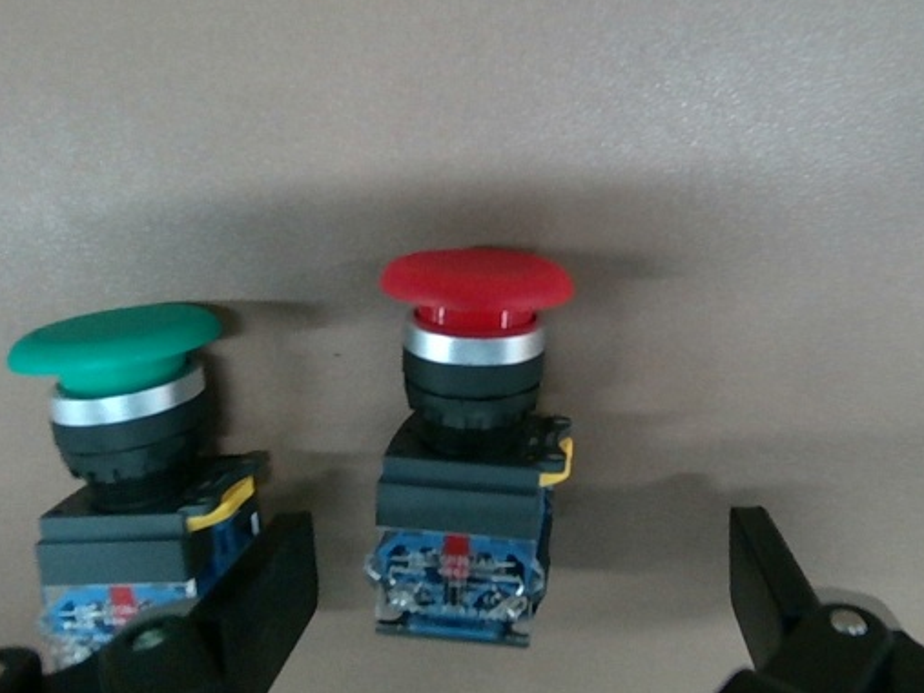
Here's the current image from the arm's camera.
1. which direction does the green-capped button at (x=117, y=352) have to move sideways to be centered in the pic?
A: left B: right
B
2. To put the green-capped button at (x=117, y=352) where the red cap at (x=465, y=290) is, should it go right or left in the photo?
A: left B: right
B
